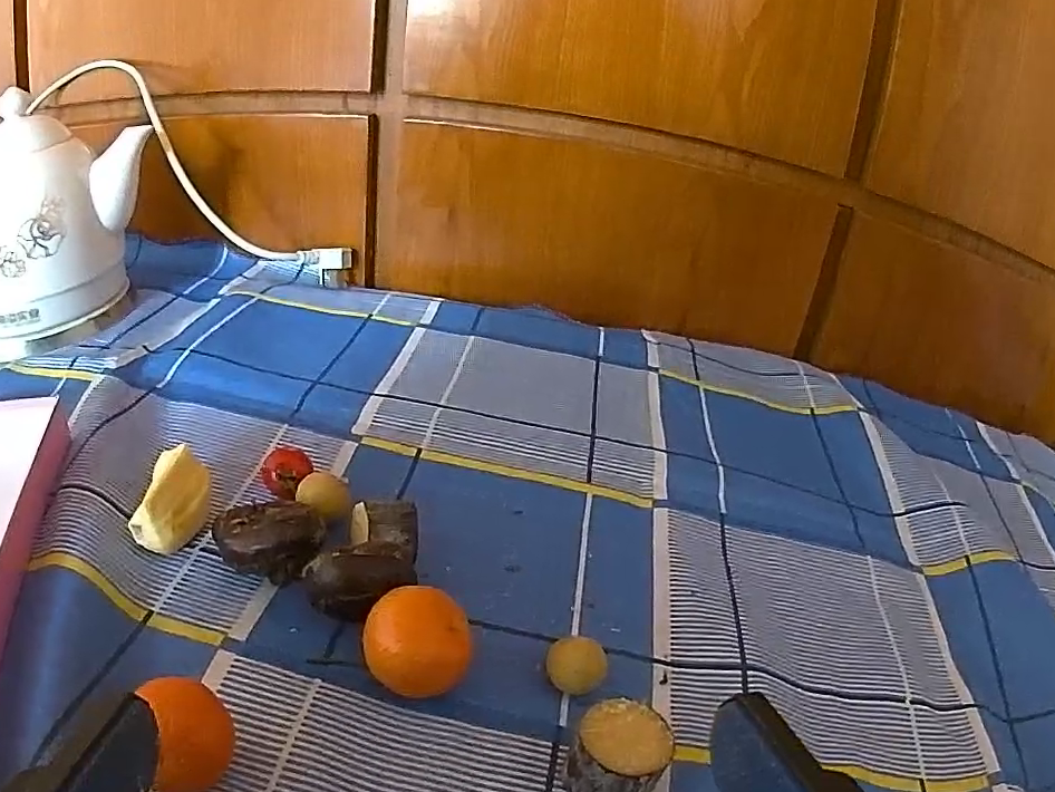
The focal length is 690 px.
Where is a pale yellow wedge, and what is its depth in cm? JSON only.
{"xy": [172, 499], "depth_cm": 28.7}
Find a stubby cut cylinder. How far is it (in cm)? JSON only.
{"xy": [618, 759], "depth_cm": 20.6}
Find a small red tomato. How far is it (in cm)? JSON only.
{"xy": [287, 471], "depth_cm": 32.4}
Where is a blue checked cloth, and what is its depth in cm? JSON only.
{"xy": [839, 519], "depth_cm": 36.0}
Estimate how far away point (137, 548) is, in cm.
29.5
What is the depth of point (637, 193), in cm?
48.5
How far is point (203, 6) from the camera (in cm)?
44.5
